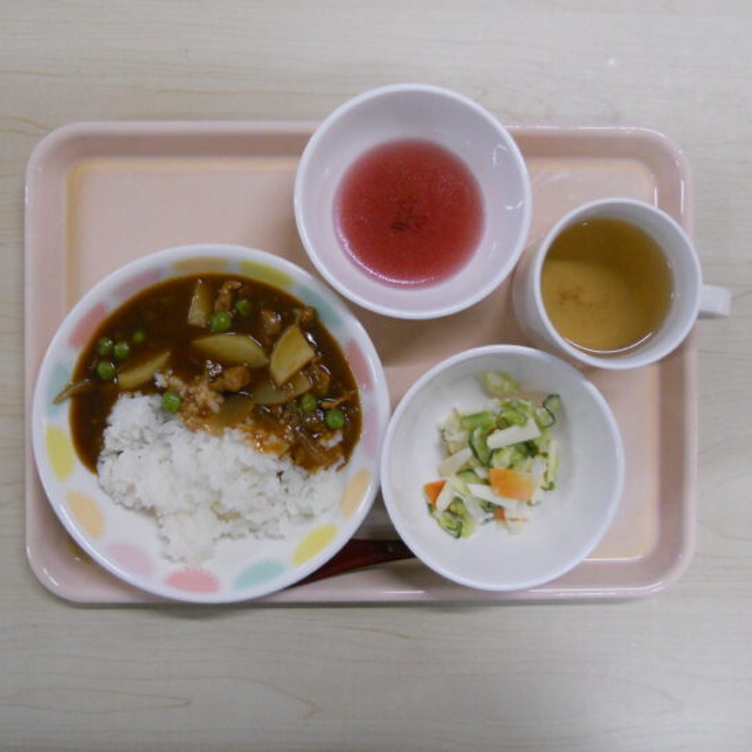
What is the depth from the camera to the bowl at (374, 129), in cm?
43.0
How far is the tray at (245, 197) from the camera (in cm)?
44.6
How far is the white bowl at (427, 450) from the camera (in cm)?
43.0
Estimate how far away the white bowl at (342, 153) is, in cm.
43.0
